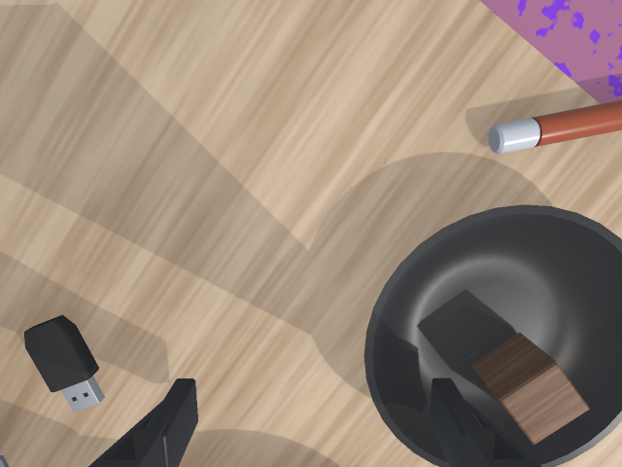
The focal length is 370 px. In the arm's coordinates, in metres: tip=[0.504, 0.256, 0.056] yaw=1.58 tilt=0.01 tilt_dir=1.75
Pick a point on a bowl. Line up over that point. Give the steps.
Bowl: at (489, 304)
Where the gripper would land: (313, 379)
Error right in the image ≈ 0.071 m
Error up in the image ≈ 0.034 m
Image right, in the arm's axes = (cos(yaw), sin(yaw)) = (cos(1.58), sin(1.58)) = (-0.009, 1.000)
Image up, in the arm's axes = (-sin(yaw), cos(yaw)) = (-1.000, -0.009)
Move = error right × image right + error up × image up = 0.071 × (-0.009, 1.000) + 0.034 × (-1.000, -0.009) = (-0.035, 0.071) m
Target = tip + move = (0.504, 0.256) + (-0.035, 0.071) = (0.469, 0.327) m
Length of the move = √((-0.035)² + 0.071²) = 0.079 m
Lined up already (within 0.02 m)? 0.079 ≥ 0.02, so no
